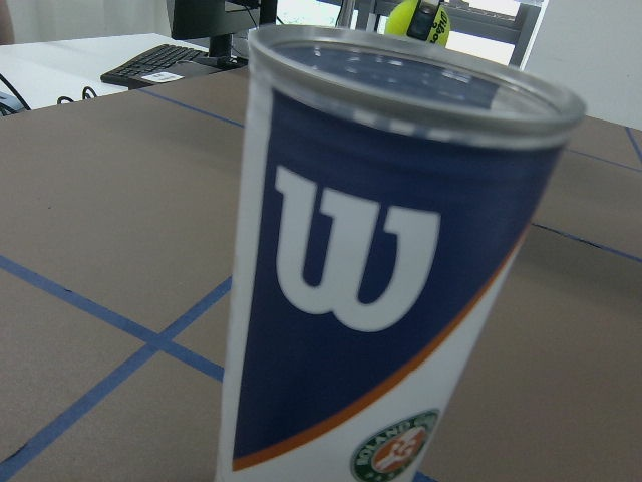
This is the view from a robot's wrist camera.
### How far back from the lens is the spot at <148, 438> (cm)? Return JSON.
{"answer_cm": 24.5}

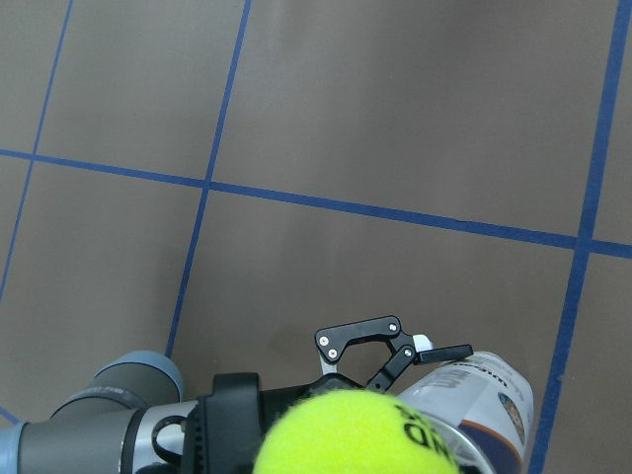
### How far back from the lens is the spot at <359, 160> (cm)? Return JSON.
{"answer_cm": 45.7}

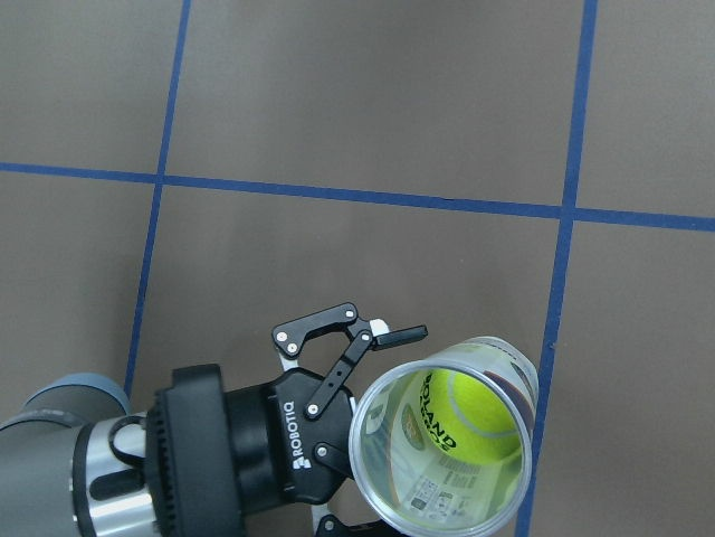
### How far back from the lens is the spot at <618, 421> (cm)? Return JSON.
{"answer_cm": 37.9}

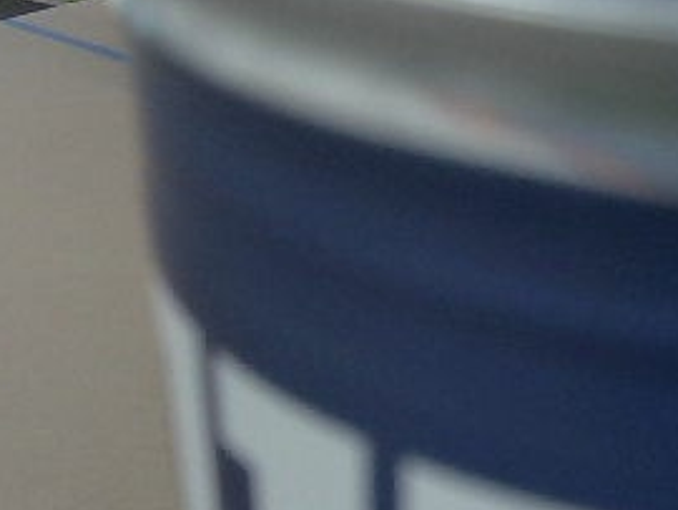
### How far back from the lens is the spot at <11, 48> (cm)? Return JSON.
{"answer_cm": 69.3}

